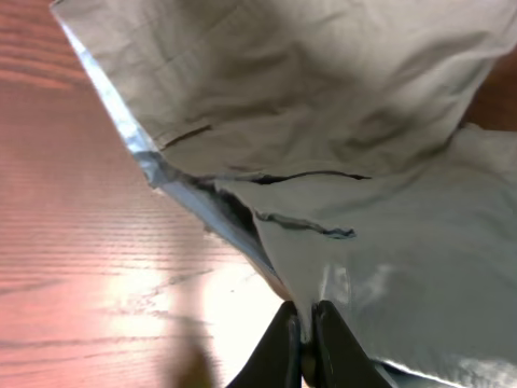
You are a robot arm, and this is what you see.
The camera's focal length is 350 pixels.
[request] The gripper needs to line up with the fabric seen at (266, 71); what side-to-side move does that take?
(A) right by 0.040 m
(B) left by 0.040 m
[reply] (B) left by 0.040 m
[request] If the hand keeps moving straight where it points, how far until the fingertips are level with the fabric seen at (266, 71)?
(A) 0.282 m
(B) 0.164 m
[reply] (A) 0.282 m
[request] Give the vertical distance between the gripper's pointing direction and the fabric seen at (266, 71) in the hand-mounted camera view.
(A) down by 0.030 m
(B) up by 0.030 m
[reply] (B) up by 0.030 m
